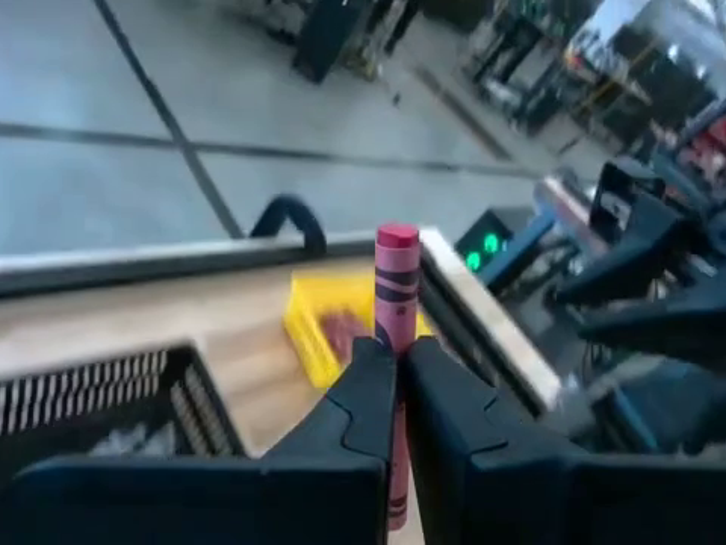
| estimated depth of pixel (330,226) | 2.302 m |
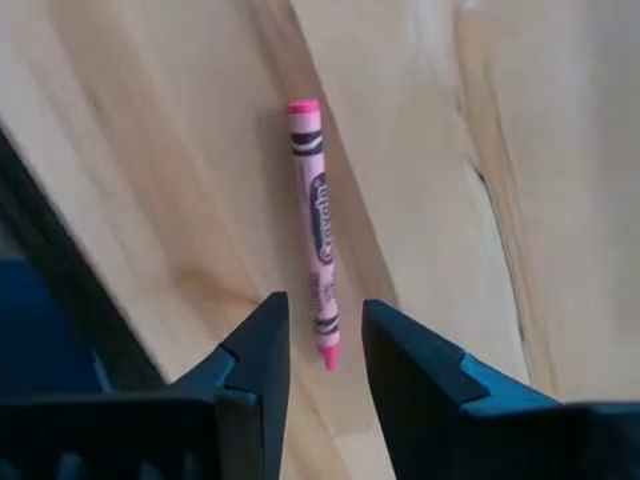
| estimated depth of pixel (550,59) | 0.118 m |
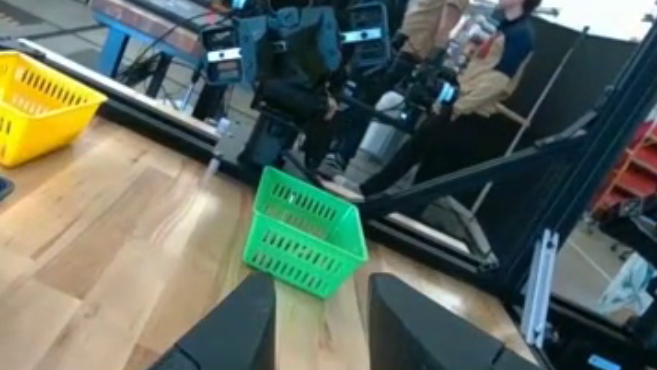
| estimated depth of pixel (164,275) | 0.464 m |
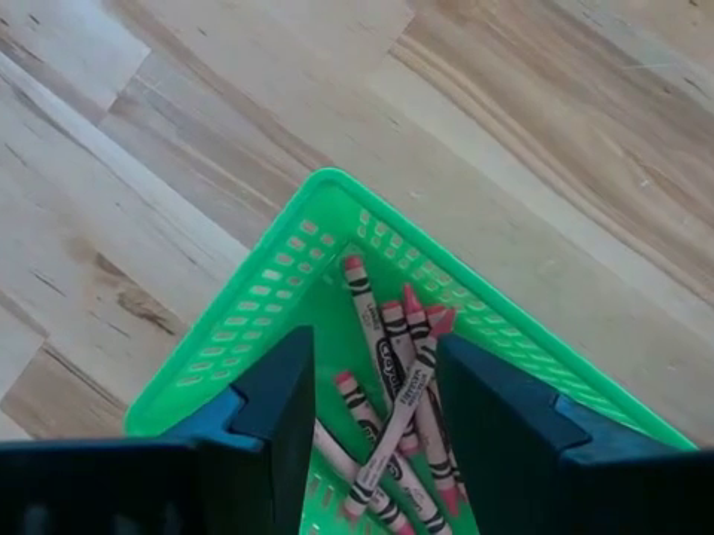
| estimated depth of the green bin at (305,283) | 0.207 m |
